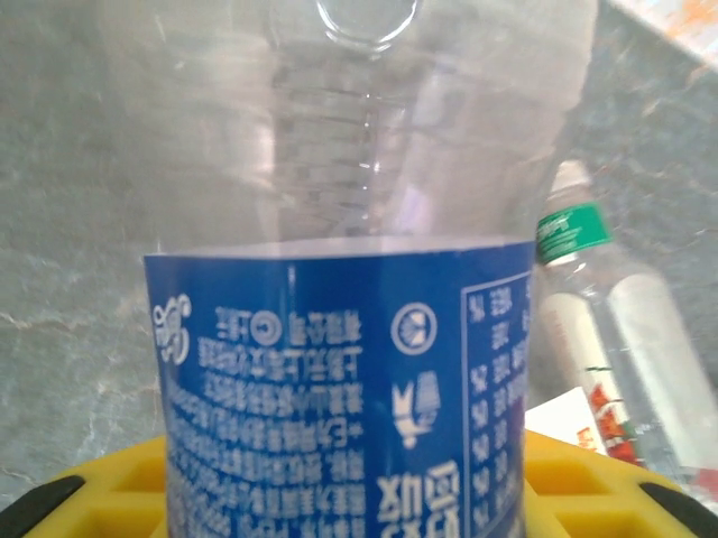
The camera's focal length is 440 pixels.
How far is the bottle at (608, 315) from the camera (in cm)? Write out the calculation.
Real span ≈ 17.0 cm
Endpoints: (553, 188), (681, 483)
Span in pixels = √((681 − 553)² + (483 − 188)²) = 322 px
Distance from the camera = focal length × real span ÷ span in pixels = 440 × 17.0 ÷ 322 = 23.2 cm
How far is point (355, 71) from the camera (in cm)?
27.9
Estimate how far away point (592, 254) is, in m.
0.251
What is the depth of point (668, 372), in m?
0.236
